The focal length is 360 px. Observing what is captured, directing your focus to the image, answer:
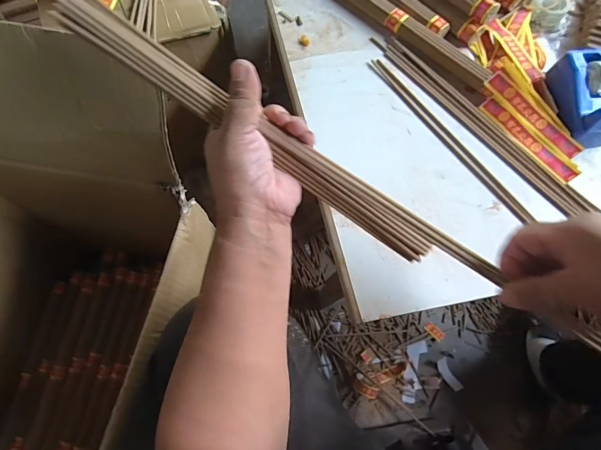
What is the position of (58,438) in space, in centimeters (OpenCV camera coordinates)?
(-39.9, 35.2, 57.1)

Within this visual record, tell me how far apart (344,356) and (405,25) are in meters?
0.591

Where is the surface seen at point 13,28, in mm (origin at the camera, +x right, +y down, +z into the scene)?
(-258, -176, 301)

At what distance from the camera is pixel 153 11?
51.3 cm

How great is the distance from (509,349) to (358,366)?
0.299 meters

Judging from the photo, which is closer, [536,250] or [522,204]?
[536,250]

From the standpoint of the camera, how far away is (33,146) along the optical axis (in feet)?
1.237

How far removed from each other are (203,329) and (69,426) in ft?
1.725

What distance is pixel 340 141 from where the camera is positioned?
426 mm

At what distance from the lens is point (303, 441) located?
1.020 ft

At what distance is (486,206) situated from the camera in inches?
15.81

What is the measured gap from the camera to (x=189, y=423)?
0.236m

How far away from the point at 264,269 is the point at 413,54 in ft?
1.217

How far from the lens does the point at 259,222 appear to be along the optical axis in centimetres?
24.8

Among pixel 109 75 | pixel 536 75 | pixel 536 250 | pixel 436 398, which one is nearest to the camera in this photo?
pixel 536 250

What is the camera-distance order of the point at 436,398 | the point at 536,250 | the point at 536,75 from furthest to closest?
1. the point at 436,398
2. the point at 536,75
3. the point at 536,250

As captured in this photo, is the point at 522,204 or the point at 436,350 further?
the point at 436,350

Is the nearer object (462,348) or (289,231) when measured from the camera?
(289,231)

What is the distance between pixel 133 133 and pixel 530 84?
448 mm

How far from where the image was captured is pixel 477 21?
0.460 metres

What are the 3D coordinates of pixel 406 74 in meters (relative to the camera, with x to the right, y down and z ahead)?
(0.132, -0.191, 0.461)

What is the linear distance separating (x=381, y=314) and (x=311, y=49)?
344 millimetres

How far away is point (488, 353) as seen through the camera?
0.758 m
